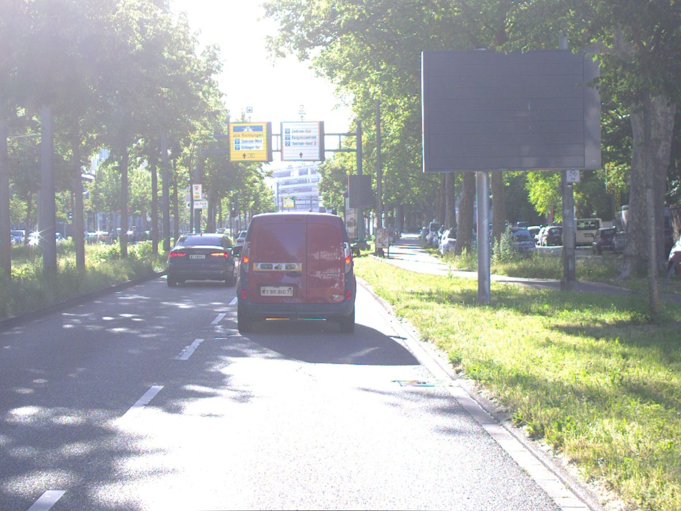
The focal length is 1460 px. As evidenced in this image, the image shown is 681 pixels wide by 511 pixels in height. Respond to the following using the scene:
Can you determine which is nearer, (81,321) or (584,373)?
(584,373)

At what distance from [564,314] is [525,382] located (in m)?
9.16

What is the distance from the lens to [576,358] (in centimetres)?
1543

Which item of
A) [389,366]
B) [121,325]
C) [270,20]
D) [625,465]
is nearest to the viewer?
[625,465]

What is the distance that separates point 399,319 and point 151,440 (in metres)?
14.3

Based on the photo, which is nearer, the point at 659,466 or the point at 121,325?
the point at 659,466

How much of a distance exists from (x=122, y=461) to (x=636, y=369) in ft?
21.6

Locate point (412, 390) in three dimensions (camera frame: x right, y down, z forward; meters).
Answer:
(0.72, 1.34, 14.59)

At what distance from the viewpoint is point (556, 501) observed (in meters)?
8.41

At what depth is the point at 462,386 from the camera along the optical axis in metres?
14.9

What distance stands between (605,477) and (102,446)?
3633mm

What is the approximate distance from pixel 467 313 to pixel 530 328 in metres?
3.97

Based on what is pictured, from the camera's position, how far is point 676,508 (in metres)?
7.56

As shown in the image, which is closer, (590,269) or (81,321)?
(81,321)

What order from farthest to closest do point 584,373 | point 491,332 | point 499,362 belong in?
point 491,332
point 499,362
point 584,373

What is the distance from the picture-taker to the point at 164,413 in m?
12.3

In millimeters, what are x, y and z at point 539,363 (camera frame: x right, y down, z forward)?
(2134, 1142, 15663)

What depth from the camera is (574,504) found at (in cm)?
846

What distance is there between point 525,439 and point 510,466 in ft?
4.15

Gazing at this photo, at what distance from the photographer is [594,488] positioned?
8.75m

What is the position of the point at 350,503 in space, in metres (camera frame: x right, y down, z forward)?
(0.06, 1.41, 8.35)

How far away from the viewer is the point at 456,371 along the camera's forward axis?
16.4 meters

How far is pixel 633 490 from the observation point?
26.6ft
